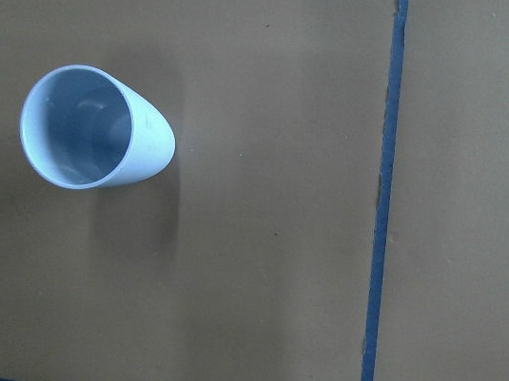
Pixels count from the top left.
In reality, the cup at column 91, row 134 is 10 cm wide.
